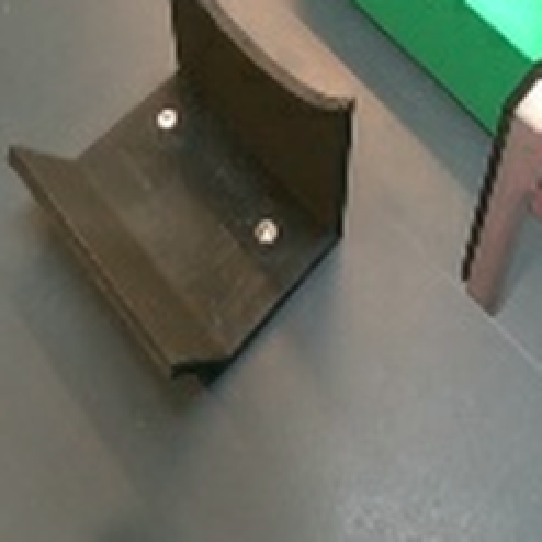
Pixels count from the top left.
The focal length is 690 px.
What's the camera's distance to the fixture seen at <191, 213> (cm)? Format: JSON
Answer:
{"result_cm": 34.1}
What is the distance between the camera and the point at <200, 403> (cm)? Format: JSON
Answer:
{"result_cm": 30.9}
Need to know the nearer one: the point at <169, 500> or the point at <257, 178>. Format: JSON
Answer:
{"result": "point at <169, 500>"}
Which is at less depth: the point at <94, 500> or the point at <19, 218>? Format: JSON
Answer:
{"result": "point at <94, 500>"}
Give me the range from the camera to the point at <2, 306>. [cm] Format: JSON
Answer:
{"result_cm": 33.0}
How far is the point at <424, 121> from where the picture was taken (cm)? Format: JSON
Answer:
{"result_cm": 37.3}
